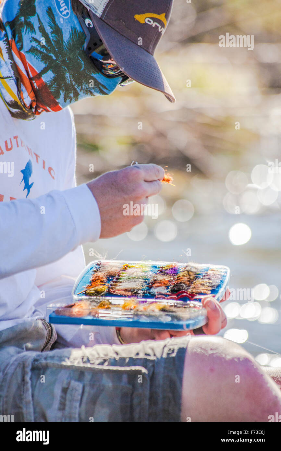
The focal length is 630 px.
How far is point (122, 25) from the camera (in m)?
0.979
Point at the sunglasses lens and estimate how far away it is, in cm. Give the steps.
Pixel: (105, 63)
Edges: (94, 52), (118, 76)
Size in the image = sqrt((118 - 94)**2 + (76 - 52)**2) = 34 px
Actual size ~ 5.4 cm
Depth = focal length * actual size / size in the image = 630 * 5.4 / 34 = 100.1 cm
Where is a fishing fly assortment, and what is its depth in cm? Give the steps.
Pixel: (142, 294)
Edges: (48, 307), (225, 287)
Size in the image = sqrt((225 - 48)**2 + (307 - 287)**2) = 178 px
Actual size ~ 27.7 cm
Depth = focal length * actual size / size in the image = 630 * 27.7 / 178 = 98.0 cm
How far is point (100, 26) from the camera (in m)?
0.959
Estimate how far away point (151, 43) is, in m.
1.028
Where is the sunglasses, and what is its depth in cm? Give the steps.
Pixel: (100, 52)
Edges: (78, 15), (121, 85)
Size in the image = sqrt((121 - 78)**2 + (85 - 15)**2) = 82 px
Actual size ~ 13.0 cm
Depth = focal length * actual size / size in the image = 630 * 13.0 / 82 = 99.9 cm
